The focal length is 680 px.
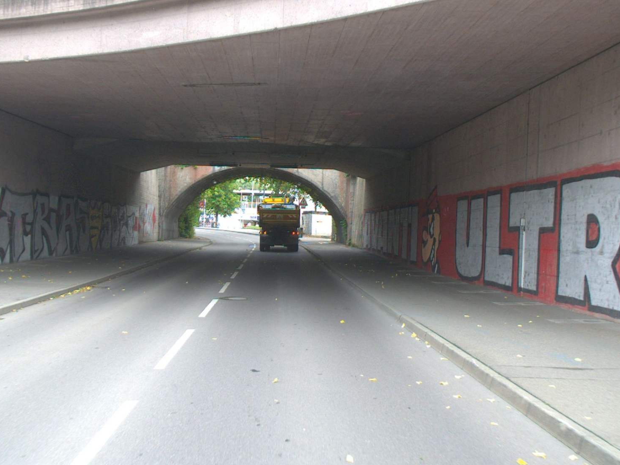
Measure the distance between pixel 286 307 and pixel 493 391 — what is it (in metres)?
7.48

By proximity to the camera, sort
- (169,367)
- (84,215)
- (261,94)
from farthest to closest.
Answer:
(84,215) > (261,94) > (169,367)

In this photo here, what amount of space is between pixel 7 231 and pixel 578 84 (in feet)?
54.4

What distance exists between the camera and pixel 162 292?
16444 mm

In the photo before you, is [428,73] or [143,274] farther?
[143,274]

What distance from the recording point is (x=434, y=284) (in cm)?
1908

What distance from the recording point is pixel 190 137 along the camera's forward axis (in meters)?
26.2

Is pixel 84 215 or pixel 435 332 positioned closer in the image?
pixel 435 332

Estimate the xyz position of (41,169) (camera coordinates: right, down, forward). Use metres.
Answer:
(-9.45, -2.11, 23.66)

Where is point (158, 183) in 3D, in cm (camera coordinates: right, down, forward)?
(-1115, -347, 4965)

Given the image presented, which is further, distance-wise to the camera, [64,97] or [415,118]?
[415,118]

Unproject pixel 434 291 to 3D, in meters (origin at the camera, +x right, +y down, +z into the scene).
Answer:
(3.08, 1.39, 17.00)

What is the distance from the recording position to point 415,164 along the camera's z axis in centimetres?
2810

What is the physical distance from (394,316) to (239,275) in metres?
10.6

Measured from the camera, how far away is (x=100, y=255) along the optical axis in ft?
95.8

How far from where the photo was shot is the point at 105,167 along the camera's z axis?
3268 cm

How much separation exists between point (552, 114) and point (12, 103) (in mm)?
14142

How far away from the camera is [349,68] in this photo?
1375cm

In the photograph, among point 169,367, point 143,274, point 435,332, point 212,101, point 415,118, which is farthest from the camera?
point 143,274

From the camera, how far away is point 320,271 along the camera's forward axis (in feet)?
82.8

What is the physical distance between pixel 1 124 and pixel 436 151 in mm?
14494

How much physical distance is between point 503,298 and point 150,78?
9.21m

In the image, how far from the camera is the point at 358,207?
4841 cm
